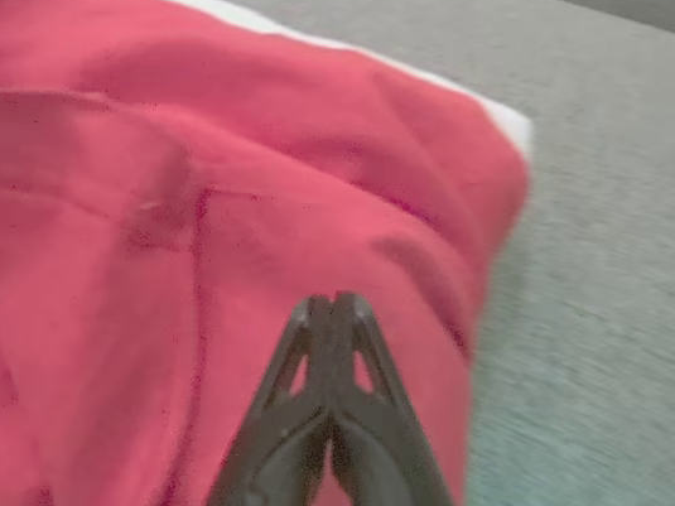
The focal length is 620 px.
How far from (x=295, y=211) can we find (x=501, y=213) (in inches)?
2.32

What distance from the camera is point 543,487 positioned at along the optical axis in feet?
0.470

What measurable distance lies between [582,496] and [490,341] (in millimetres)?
42

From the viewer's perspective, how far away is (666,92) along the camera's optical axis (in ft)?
0.790

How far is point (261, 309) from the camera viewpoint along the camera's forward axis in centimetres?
11.7

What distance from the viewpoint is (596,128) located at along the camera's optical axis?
221 millimetres

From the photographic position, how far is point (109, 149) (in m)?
0.115

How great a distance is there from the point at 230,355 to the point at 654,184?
159 mm

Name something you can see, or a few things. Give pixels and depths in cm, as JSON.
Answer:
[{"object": "garment", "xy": [19, 201], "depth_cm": 11.8}]

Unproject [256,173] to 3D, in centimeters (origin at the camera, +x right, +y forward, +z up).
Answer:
(-1.6, 12.5, 1.6)

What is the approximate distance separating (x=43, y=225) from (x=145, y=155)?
24mm

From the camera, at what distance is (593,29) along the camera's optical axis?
26.6cm

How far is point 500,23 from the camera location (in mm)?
262

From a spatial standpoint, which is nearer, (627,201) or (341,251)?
(341,251)

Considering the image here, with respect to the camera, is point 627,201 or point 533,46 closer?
point 627,201

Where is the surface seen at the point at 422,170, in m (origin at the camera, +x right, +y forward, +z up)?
(0.019, 0.138, 0.018)

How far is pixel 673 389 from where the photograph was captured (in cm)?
16.0

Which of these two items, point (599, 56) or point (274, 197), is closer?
point (274, 197)
